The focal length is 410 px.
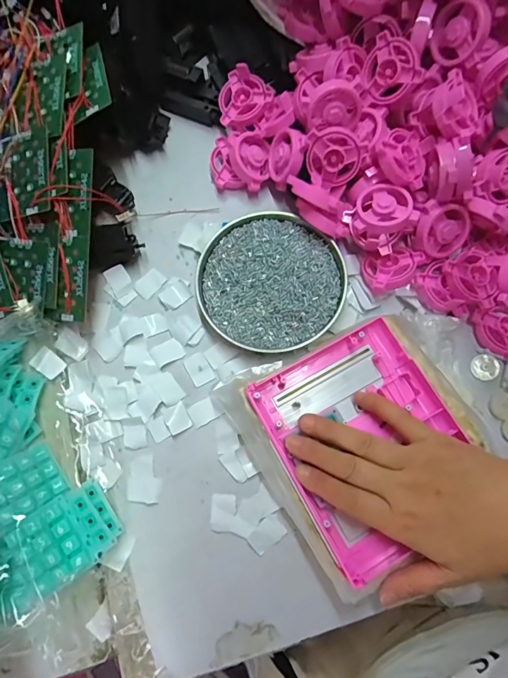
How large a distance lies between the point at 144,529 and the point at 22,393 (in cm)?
15.9

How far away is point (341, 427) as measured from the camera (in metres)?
0.32

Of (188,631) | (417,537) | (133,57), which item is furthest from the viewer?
(133,57)

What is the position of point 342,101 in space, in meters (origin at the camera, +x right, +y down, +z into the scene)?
(0.077, -0.208, 0.362)

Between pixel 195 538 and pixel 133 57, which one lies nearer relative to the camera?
pixel 195 538

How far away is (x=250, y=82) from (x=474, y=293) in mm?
298

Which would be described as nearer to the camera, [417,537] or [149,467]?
[417,537]

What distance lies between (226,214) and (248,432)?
22.4 centimetres

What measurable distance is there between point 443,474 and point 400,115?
0.32 meters

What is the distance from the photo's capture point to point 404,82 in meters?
0.36

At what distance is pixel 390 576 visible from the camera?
30.0cm

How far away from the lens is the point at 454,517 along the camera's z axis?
0.27 metres

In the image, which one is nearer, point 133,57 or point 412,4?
point 412,4

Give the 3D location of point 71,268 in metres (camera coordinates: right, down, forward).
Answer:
(-0.158, -0.061, 0.358)

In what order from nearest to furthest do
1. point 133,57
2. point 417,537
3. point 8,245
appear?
1. point 417,537
2. point 8,245
3. point 133,57

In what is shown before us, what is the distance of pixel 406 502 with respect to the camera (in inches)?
11.26

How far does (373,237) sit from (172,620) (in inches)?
14.40

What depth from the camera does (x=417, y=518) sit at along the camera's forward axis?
0.28m

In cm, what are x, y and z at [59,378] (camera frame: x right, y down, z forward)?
(-17.8, 3.6, 37.9)

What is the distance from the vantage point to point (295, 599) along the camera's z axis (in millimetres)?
332

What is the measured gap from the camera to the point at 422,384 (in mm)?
339

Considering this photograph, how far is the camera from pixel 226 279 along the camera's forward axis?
1.307ft

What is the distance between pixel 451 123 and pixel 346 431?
0.27 metres
